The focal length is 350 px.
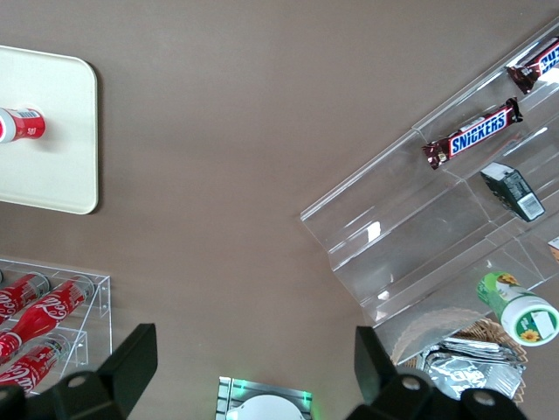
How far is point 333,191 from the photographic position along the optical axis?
1.911 feet

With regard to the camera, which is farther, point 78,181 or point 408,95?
point 78,181

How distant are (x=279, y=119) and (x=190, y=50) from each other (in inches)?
6.65

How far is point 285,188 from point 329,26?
0.254 metres

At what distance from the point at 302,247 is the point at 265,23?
0.364 meters

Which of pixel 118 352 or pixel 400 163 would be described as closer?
pixel 118 352

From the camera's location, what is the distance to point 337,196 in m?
0.584

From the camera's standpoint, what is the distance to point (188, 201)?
1.998 ft

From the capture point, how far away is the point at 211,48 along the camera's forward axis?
0.531m

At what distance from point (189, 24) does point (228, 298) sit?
0.473m

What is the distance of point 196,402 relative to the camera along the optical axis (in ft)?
2.463

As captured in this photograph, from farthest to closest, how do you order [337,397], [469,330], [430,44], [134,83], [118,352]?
[337,397]
[469,330]
[134,83]
[430,44]
[118,352]

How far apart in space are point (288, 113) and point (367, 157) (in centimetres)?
14.7

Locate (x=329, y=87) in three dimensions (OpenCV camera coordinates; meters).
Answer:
(0.069, -0.186, 0.537)

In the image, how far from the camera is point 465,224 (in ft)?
1.948

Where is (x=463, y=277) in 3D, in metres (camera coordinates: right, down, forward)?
(0.307, 0.121, 0.599)

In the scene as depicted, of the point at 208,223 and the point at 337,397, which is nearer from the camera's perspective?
the point at 208,223

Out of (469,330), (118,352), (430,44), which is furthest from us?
(469,330)

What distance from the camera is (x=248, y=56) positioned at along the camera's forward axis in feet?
1.739

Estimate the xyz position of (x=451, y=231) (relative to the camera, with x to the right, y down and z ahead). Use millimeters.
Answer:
(285, 41, 597)

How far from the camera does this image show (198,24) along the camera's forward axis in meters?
0.522

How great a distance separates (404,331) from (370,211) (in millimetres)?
204

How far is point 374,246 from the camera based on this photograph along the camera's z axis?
1.990 ft
